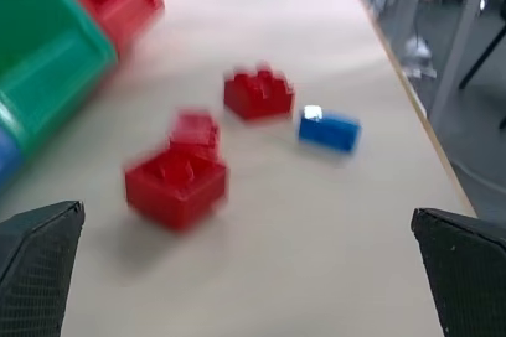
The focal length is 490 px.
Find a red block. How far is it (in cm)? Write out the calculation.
Pixel: (174, 187)
Edges: (127, 172), (217, 202)
Apparent span = sqrt((217 - 127)^2 + (202 - 172)^2) = 95 px
Actual span ≈ 4.0 cm
Depth = focal length * actual span / apparent span = 490 * 4.0 / 95 = 20.6 cm
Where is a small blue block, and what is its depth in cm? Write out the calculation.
Pixel: (326, 129)
Edges: (301, 121), (358, 137)
Apparent span = sqrt((358 - 301)^2 + (137 - 121)^2) = 59 px
Actual span ≈ 3.3 cm
Depth = focal length * actual span / apparent span = 490 * 3.3 / 59 = 27.4 cm
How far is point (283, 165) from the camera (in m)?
0.254
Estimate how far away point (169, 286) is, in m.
0.180
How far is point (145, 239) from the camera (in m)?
0.202
